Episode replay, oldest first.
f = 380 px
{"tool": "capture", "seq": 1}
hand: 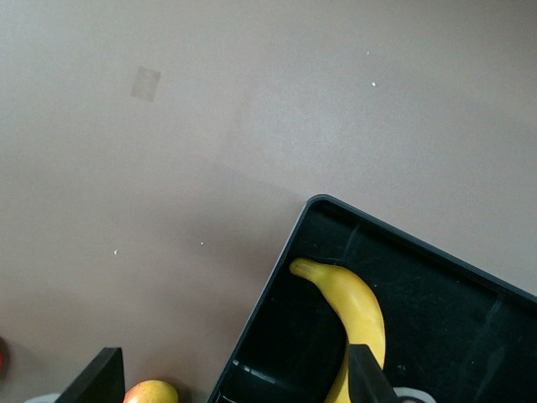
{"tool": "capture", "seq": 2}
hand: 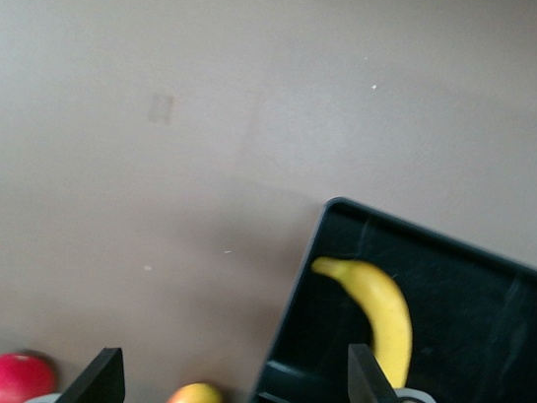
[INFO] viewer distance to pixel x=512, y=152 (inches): 15
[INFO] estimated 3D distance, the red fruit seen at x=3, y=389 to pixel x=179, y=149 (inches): 12
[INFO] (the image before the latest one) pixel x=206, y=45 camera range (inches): 14
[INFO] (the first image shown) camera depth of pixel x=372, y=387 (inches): 5
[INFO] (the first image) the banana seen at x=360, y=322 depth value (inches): 13
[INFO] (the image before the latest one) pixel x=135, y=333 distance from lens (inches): 15
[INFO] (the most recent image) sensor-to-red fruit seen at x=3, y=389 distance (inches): 14
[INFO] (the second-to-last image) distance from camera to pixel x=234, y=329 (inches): 15
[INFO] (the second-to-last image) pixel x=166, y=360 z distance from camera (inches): 15
